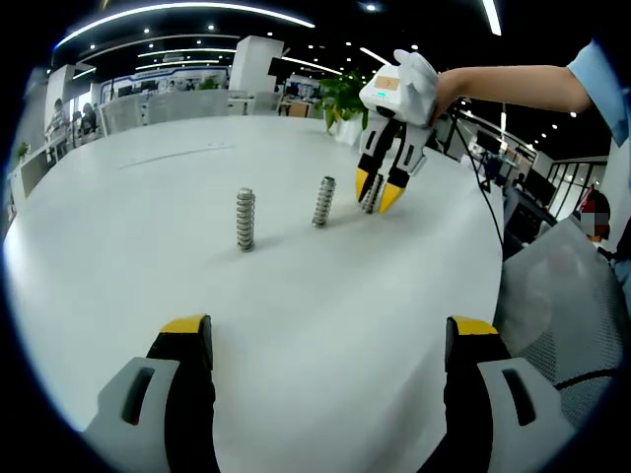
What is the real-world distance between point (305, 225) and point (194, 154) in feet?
1.087

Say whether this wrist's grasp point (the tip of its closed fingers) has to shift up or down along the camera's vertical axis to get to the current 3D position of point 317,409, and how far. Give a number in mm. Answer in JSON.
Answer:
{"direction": "down", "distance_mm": 47}

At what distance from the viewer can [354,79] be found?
1.776 feet

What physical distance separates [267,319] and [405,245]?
187 mm

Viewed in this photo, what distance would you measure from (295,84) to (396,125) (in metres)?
6.256

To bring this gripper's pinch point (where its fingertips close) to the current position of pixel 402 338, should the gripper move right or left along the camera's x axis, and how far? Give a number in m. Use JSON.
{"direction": "right", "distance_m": 0.059}

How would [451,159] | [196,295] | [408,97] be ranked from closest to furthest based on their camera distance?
1. [196,295]
2. [408,97]
3. [451,159]

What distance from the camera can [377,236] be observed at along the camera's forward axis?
0.249 m

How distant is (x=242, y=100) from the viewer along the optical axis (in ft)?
8.036

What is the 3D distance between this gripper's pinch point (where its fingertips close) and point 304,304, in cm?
4.2

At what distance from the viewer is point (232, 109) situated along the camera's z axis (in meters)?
2.434

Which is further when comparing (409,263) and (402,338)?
(409,263)

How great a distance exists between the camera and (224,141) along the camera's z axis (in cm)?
46.7

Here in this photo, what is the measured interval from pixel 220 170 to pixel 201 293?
250mm

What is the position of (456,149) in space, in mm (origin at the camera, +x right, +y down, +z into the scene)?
(3646, -2234, 4557)

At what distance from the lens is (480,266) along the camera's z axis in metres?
0.245

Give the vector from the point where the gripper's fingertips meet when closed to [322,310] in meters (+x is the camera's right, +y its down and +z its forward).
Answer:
(-0.004, 0.003, 0.036)

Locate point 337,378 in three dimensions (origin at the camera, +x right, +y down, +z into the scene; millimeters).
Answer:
(9, 94, 109)

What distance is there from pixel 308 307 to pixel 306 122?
3.451ft

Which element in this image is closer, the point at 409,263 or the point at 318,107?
the point at 409,263

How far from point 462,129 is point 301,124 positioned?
5.663 metres

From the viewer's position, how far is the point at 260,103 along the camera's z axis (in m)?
2.626

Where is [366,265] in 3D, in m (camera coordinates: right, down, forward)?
(0.042, 0.035, 0.204)

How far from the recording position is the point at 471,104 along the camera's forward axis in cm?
380.5

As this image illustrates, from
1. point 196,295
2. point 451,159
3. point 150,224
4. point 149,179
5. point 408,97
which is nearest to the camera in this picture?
point 196,295

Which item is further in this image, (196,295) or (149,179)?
(149,179)

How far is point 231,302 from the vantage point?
0.454ft
